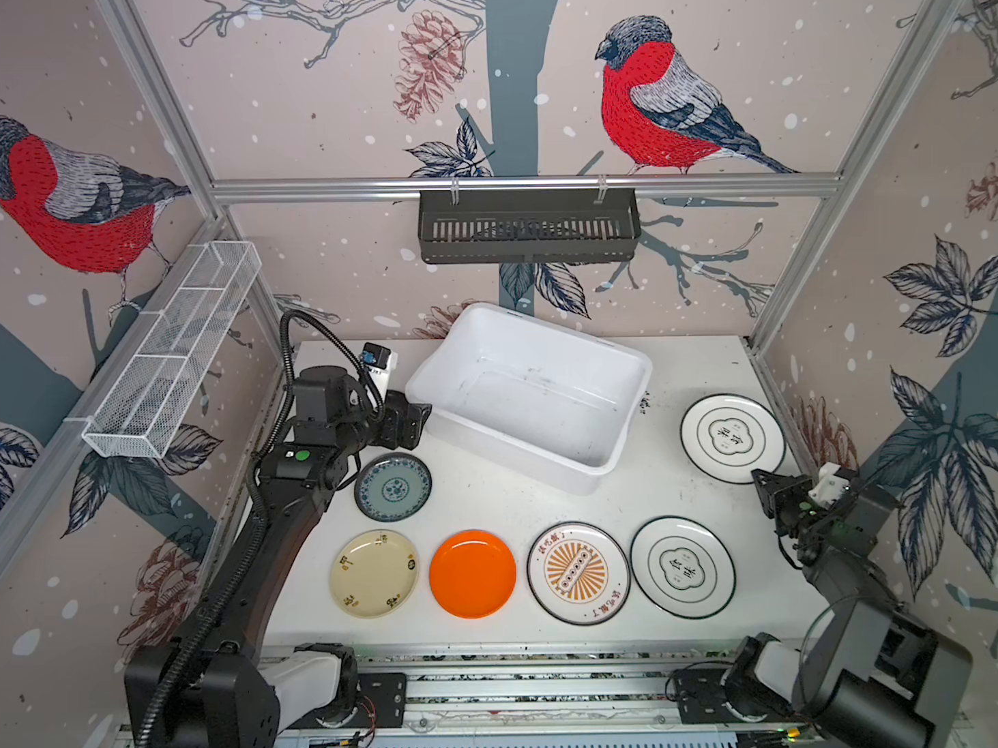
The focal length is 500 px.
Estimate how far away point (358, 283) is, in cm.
114.5
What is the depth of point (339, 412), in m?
0.620
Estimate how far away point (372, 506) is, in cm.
95.4
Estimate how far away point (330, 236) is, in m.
1.052
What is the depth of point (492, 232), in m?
1.077
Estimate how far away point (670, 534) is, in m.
0.906
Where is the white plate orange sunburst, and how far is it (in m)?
(577, 572), 0.868 m
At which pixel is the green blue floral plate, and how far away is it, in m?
(392, 487), 0.985 m
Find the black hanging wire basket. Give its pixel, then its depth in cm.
(507, 226), 107.1 cm
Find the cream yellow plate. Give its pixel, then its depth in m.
(375, 569), 0.876 m
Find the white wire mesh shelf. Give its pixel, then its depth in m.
(187, 313), 0.854 m
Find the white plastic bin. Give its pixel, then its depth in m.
(548, 399), 1.128 m
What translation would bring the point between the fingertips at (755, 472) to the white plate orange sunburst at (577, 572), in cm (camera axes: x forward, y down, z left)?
-0.8, 17.4, 31.6
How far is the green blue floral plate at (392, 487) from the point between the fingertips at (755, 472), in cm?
67.5
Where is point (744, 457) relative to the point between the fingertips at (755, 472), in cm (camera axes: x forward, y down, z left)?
1.8, -2.4, 1.0
